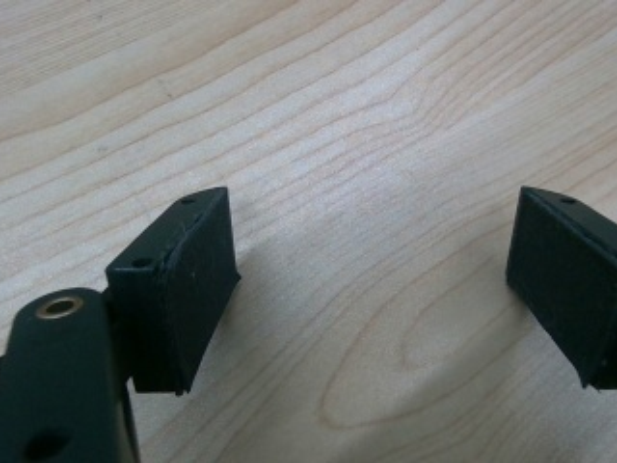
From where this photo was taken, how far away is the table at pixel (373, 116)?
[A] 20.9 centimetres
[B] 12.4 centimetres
B
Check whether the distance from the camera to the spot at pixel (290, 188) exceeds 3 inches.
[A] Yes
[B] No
A
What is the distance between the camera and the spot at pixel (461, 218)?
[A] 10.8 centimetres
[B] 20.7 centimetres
A
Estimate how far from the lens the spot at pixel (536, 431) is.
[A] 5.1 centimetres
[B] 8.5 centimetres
B
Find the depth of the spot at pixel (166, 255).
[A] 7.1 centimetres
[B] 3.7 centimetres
A
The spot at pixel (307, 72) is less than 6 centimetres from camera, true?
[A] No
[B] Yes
A
